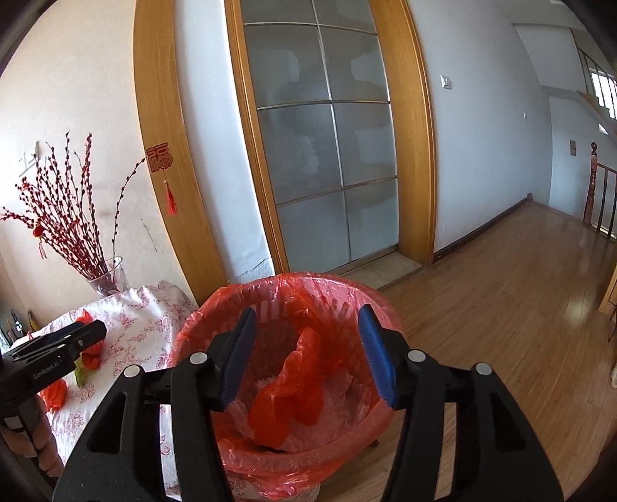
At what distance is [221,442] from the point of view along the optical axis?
143mm

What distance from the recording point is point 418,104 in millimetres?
1031

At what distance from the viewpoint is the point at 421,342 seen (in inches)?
37.92

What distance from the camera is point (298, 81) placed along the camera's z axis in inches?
39.55

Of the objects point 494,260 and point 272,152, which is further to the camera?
point 494,260

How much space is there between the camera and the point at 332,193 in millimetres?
1328

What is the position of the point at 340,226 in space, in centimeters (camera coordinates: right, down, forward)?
(19.7, -14.9, 142.8)

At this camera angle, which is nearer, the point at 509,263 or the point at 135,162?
the point at 135,162

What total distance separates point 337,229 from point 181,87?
1.13 m

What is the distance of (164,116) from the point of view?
23.35 inches

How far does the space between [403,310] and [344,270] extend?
19.88 inches

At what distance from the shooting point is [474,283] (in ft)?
4.02

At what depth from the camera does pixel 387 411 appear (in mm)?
156

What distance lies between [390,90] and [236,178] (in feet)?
3.70

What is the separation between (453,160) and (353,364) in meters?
1.45

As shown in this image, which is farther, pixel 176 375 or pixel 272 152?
pixel 272 152

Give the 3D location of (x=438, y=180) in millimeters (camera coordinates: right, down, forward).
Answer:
(787, -423, 1237)

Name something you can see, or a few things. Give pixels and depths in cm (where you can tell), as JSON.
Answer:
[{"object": "frosted glass door", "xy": [328, 155]}, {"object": "red plastic bag", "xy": [293, 386], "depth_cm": 24.2}, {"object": "bin", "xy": [201, 321], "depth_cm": 29.2}, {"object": "stair railing", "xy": [598, 193]}]
